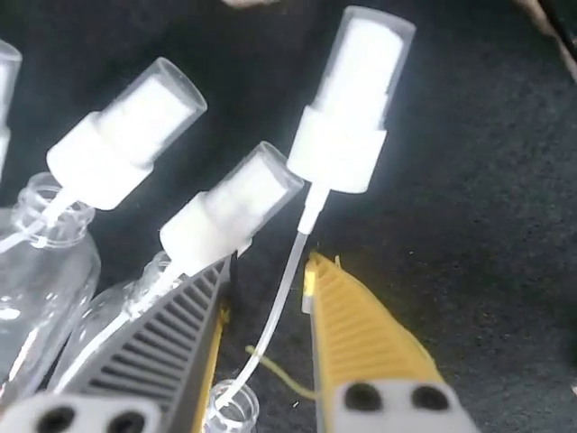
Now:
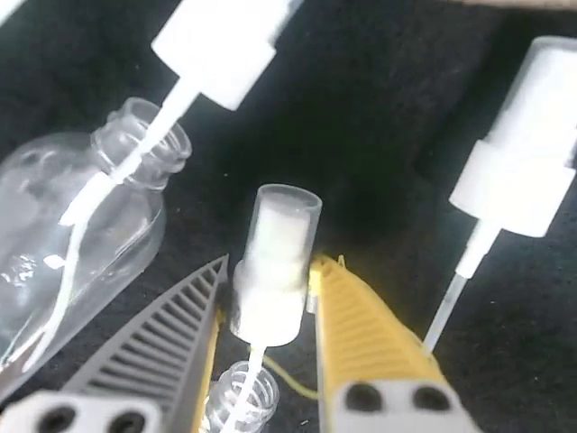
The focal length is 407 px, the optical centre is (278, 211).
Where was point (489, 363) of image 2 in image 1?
[437, 312]
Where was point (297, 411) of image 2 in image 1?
[293, 398]
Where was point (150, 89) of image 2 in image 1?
hidden
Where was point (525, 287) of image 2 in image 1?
[436, 235]
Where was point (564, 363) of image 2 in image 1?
[508, 295]
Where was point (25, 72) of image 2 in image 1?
out of view
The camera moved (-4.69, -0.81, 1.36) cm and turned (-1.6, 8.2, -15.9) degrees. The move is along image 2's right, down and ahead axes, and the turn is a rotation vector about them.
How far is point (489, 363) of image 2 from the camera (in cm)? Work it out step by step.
Same point in image 1: (437, 312)
Lens distortion: small
Without the rotation = (437, 312) rotated by (1.6, -8.2, 15.9) degrees = (343, 326)
Disparity in x = 343 - 489 = -146 px
Pixels from centre = 343 - 278 = 65 px
Depth = (focal length * move right - pixels from centre * move ahead) / disparity = (407 * (-4.69) - 65 * 1.36) / (-146) = (-1908.83 - 88.4) / (-146) = -1997.23 / (-146) = 13.7 cm
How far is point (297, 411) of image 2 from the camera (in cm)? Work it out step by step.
Same point in image 1: (293, 398)
Lens distortion: small
Without the rotation = (293, 398) rotated by (1.6, -8.2, 15.9) degrees = (185, 376)
Disparity in x = 185 - 297 = -112 px
Pixels from centre = 185 - 278 = -93 px
Depth = (focal length * move right - pixels from centre * move ahead) / disparity = (407 * (-4.69) - (-93) * 1.36) / (-112) = (-1908.83 - (-126.48)) / (-112) = -1782.35 / (-112) = 15.9 cm
